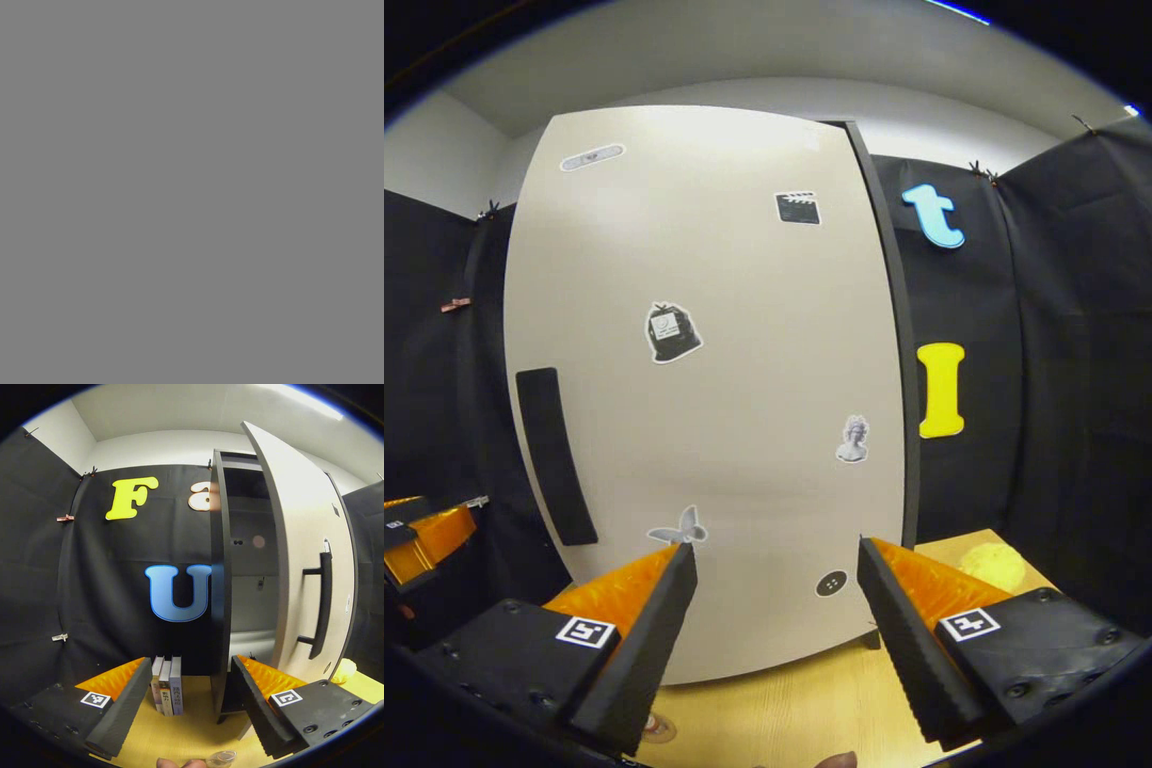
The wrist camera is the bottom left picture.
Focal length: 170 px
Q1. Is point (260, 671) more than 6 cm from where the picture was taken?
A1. Yes.

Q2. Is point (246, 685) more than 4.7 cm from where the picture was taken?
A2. Yes.

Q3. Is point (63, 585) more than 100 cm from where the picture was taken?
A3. No.

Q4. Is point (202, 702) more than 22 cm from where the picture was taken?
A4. Yes.

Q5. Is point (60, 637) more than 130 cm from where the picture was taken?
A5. No.

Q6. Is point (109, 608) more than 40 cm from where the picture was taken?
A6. Yes.

